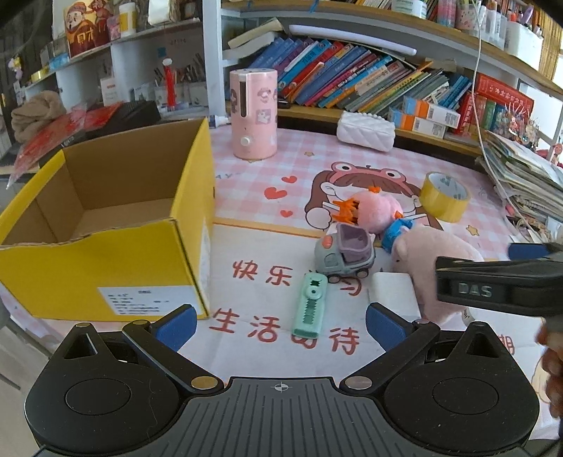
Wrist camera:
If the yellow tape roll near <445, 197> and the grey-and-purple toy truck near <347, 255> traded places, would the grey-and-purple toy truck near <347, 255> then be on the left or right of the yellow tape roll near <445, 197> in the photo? right
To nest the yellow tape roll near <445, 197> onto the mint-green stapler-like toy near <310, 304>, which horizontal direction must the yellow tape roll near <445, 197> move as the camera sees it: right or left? left
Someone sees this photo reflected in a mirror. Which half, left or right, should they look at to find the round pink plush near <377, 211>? left
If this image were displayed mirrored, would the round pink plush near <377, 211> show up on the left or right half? left
